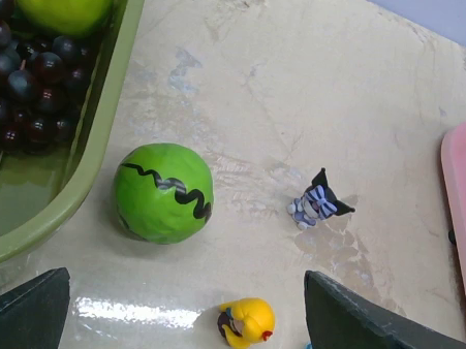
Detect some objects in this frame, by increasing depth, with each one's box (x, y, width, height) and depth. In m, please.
1. green ball: [114, 144, 100, 100], 0.287 m
2. small cartoon figurine: [287, 168, 67, 62], 0.385 m

